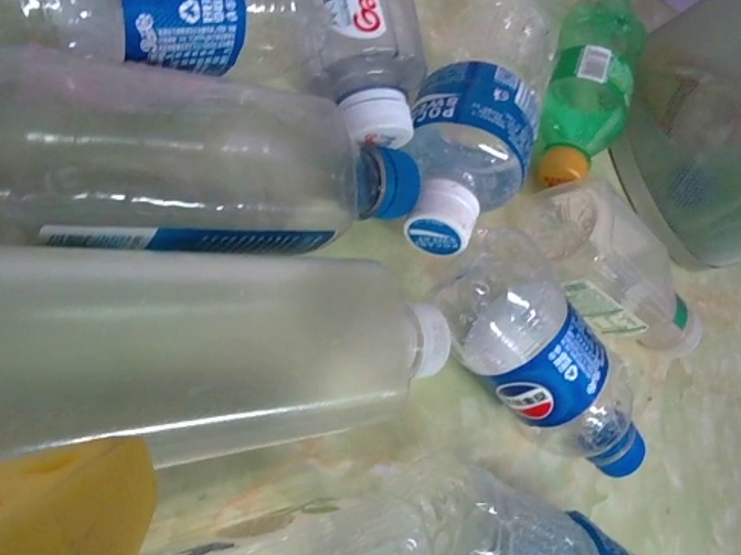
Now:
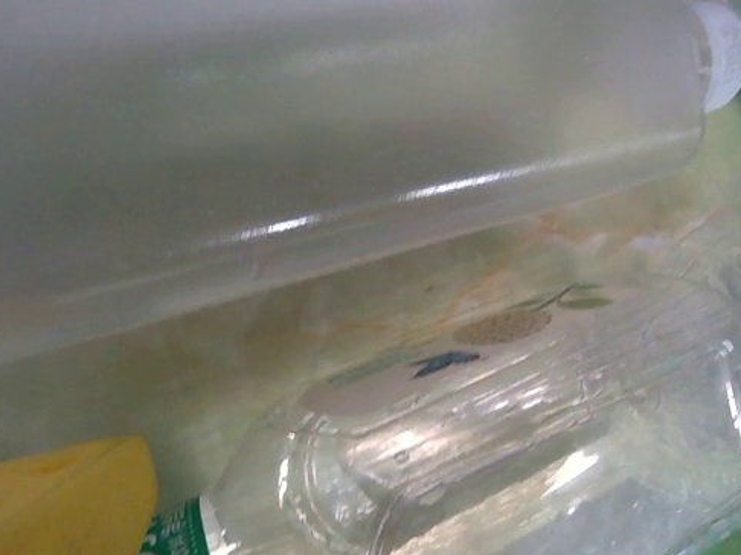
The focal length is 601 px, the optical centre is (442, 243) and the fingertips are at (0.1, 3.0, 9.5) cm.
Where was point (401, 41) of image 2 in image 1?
[215, 319]
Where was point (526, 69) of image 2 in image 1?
[296, 343]
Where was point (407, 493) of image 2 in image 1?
out of view
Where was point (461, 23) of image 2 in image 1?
[256, 310]
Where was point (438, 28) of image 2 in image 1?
[241, 312]
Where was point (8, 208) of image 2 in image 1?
out of view
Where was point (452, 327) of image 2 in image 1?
[217, 528]
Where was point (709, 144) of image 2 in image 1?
[435, 397]
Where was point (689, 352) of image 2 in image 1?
[385, 547]
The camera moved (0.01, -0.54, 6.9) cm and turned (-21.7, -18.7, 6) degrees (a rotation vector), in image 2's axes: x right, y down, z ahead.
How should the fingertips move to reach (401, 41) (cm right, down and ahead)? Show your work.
Match in image 1: (215, 319)
Lens distortion: small
Without the rotation = (215, 319) rotated by (21.7, 18.7, -6) degrees = (417, 101)
Disparity in y = 101 - 41 = 60 px
Pixels from centre = 101 - 243 = -142 px
Depth = (focal length * move down - pixels from centre * move ahead) / disparity = (601 * (-0.54) - (-142) * 6.9) / 60 = (-324.54 - (-979.8)) / 60 = 655.26 / 60 = 10.9 cm
Right of the camera = (x - centre x) * depth / focal length = (401 - 442) * 10.9 / 601 = -0.7 cm
Down from the camera = (y - centre y) * depth / focal length = (41 - 243) * 10.9 / 601 = -3.7 cm
From the fingertips = (right, down, depth) - fingertips = (-0.7, -3.7, 10.9) - (0.1, 3.0, 9.5) = (-0.8, -6.7, 1.4) cm
Between the fingers? no
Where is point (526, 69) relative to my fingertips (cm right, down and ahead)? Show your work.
Match in image 1: (296, 343)
Lens distortion: small
Without the rotation = (296, 343) rotated by (21.7, 18.7, -6) degrees = (496, 115)
Disparity in y = 115 - 69 = 46 px
Pixels from centre = 115 - 243 = -128 px
Depth = (focal length * move down - pixels from centre * move ahead) / disparity = (601 * (-0.54) - (-128) * 6.9) / 46 = (-324.54 - (-883.2)) / 46 = 558.66 / 46 = 12.1 cm
Right of the camera = (x - centre x) * depth / focal length = (526 - 442) * 12.1 / 601 = 1.7 cm
Down from the camera = (y - centre y) * depth / focal length = (69 - 243) * 12.1 / 601 = -3.5 cm
From the fingertips = (right, down, depth) - fingertips = (1.7, -3.5, 12.1) - (0.1, 3.0, 9.5) = (1.6, -6.5, 2.6) cm
Between the fingers? no
